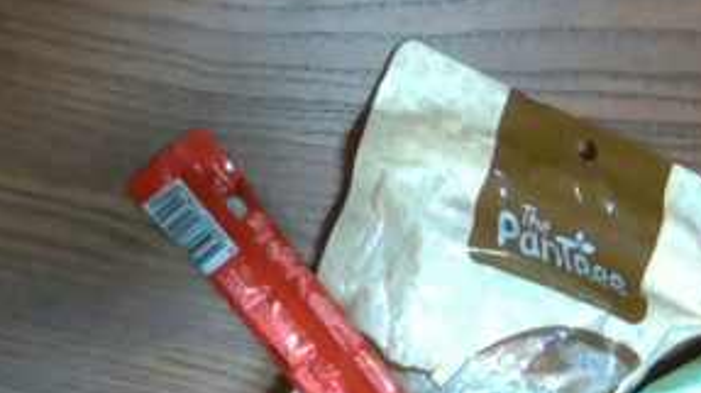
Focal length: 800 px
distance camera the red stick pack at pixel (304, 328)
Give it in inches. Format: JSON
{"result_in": 10}
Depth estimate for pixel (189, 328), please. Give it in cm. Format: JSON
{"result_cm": 28}
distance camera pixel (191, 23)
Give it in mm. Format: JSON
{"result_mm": 255}
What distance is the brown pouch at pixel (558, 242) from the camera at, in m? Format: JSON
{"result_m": 0.27}
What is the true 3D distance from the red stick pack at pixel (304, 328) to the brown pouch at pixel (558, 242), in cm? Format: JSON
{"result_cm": 9}
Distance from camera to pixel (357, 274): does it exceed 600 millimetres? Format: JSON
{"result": false}
